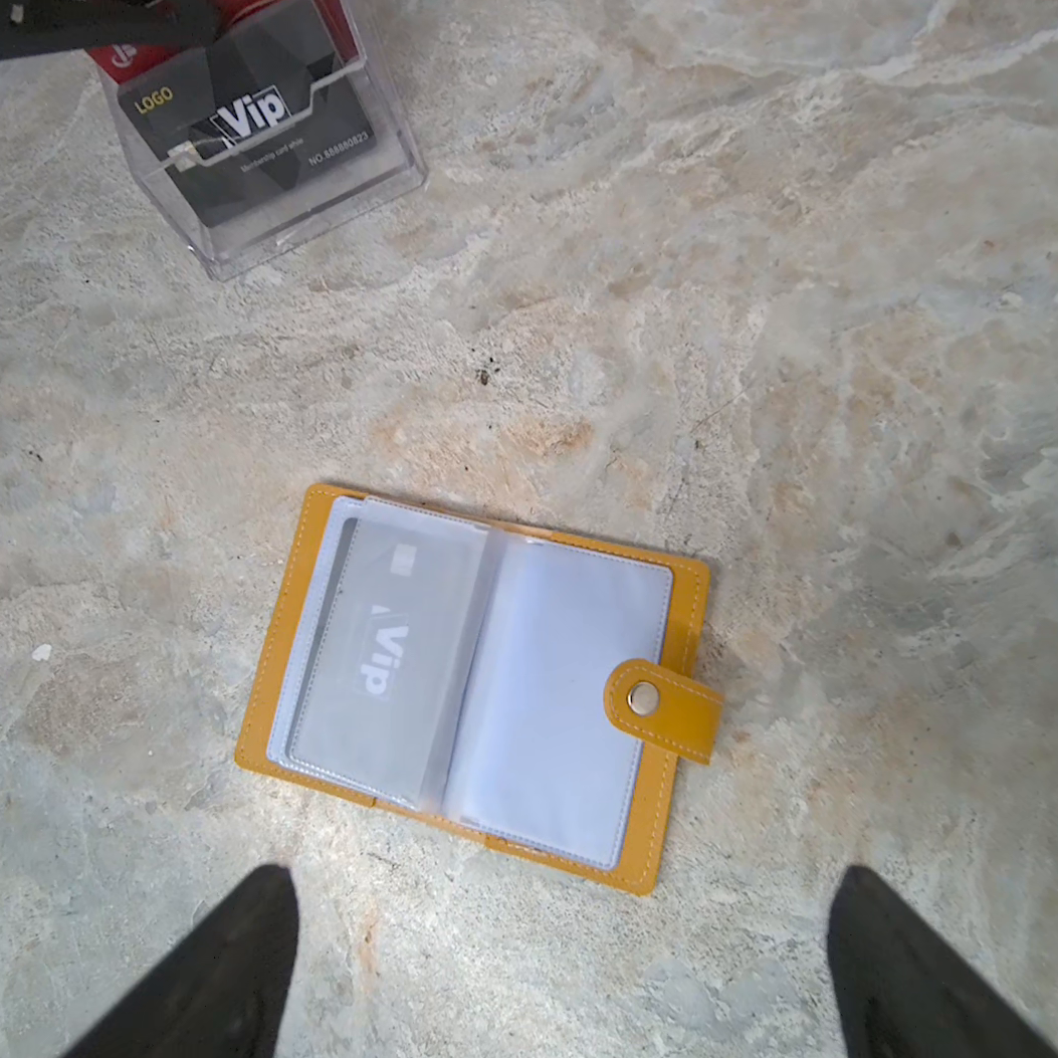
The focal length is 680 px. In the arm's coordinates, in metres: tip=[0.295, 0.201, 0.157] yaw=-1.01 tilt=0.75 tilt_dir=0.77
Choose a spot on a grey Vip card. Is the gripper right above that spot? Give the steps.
Grey Vip card: pixel (378, 709)
Where the gripper would land: (622, 796)
Error right in the image ≈ -0.087 m
Error up in the image ≈ 0.027 m
Image right, in the arm's axes = (cos(yaw), sin(yaw)) = (cos(-1.01), sin(-1.01)) = (0.532, -0.847)
Image up, in the arm's axes = (-sin(yaw), cos(yaw)) = (0.847, 0.532)
Move = error right × image right + error up × image up = -0.087 × (0.532, -0.847) + 0.027 × (0.847, 0.532) = (-0.023, 0.088) m
New position = tip + move = (0.295, 0.201) + (-0.023, 0.088) = (0.272, 0.289) m
Distance to move = √((-0.023)² + 0.088²) = 0.091 m
Lined up (within 0.02 m)? 0.091 ≥ 0.02, so no
